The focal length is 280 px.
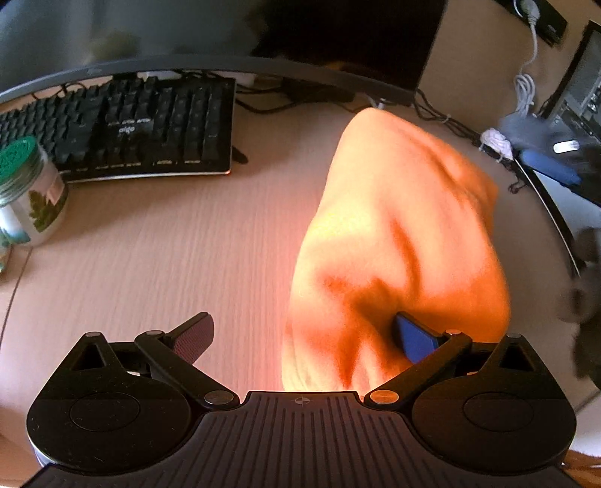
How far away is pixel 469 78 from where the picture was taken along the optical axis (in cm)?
38.9

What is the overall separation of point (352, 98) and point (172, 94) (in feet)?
0.932

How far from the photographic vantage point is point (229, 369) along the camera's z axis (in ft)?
0.556

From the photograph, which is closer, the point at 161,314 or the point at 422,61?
the point at 161,314

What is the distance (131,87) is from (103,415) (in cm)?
32.0

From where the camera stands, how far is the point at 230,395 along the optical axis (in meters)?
0.063

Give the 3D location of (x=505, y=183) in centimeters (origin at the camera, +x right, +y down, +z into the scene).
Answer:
(36.5, -11.9, 40.3)

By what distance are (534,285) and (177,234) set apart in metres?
0.420

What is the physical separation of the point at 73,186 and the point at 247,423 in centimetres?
29.8

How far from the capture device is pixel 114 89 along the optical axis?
8.87 inches

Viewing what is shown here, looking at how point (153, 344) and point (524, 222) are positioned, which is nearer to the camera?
point (153, 344)

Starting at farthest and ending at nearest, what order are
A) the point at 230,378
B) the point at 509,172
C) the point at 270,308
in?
the point at 509,172, the point at 270,308, the point at 230,378

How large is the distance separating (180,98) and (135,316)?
215mm

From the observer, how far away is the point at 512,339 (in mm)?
75

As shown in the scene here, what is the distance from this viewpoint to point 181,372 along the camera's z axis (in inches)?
2.77

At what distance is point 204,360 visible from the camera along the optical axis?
168mm

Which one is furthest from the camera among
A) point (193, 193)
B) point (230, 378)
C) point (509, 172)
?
point (509, 172)

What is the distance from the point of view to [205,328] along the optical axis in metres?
0.118

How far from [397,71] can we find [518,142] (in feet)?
1.354

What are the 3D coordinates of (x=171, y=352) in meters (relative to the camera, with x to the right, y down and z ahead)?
(-0.042, 0.033, 0.079)

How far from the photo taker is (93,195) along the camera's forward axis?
0.709ft

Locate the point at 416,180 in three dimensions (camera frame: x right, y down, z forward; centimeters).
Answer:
(5.8, -3.5, 13.4)

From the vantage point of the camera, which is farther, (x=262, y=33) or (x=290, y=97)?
(x=290, y=97)
